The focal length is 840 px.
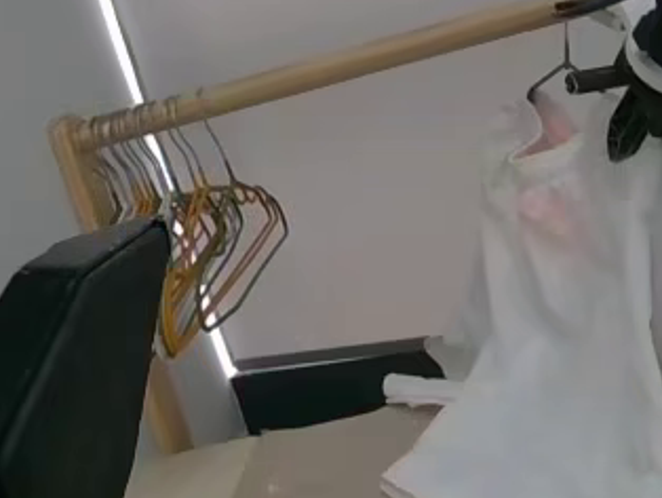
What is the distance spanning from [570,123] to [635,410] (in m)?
0.224

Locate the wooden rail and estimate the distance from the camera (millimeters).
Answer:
(384, 58), 747 millimeters

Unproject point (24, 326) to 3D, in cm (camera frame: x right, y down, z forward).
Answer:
(-2.7, 0.7, 7.3)

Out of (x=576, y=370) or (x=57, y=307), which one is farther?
(x=576, y=370)

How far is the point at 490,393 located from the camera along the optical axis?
66.1cm

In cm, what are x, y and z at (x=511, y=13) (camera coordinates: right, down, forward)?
(15.7, -20.6, 70.6)

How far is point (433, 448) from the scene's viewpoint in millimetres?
641

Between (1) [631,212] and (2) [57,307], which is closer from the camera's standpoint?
(2) [57,307]

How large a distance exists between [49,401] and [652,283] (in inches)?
21.90

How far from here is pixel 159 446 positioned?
83.3 cm

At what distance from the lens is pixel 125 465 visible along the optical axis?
89mm

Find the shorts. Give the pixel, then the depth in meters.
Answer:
(561,370), 0.620 meters

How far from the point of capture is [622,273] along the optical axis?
0.578 m

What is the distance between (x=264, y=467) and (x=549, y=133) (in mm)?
367

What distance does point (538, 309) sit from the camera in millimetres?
647

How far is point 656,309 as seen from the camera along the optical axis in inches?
22.43

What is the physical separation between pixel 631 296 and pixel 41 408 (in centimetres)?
55.1

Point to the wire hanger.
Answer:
(566, 66)

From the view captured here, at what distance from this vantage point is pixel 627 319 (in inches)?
22.59
